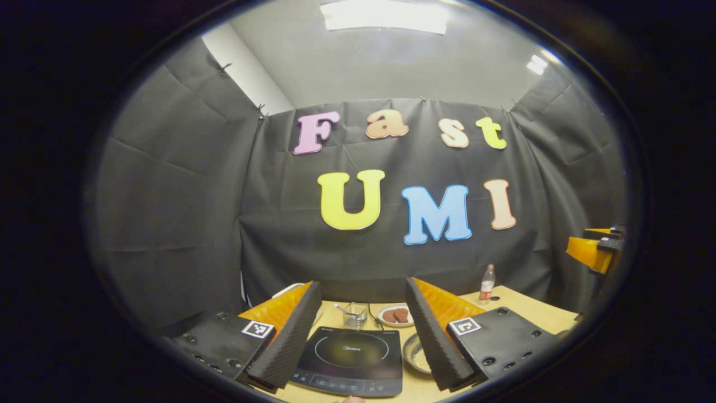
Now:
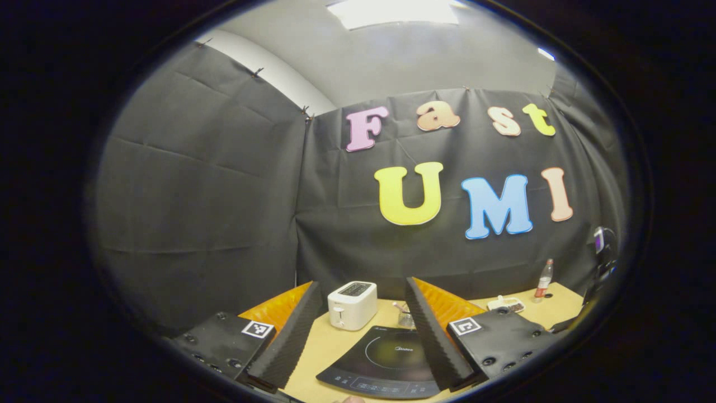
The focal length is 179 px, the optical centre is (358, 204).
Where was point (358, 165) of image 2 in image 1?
[303, 168]
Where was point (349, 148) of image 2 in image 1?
[296, 150]
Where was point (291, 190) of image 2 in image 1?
[236, 190]
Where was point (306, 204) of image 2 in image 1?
[249, 205]
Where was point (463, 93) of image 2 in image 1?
[418, 103]
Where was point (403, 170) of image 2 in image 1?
[345, 176]
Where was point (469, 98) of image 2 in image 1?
[423, 109]
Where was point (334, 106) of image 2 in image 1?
[291, 106]
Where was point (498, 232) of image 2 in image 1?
[436, 238]
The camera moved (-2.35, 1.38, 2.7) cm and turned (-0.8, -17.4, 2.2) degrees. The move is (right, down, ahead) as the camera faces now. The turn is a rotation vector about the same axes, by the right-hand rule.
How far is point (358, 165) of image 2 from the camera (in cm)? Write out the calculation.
In image 1: (303, 168)
Lens distortion: small
Without the rotation = (303, 168) rotated by (0.8, 17.4, -2.2) degrees = (358, 168)
Shift in y = 168 − 165 = 3 px, too small to triangulate
Depth ≈ 104.5 cm
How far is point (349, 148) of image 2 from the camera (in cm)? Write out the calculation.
In image 1: (296, 150)
Lens distortion: too large to triangulate
Depth ≈ 111.1 cm
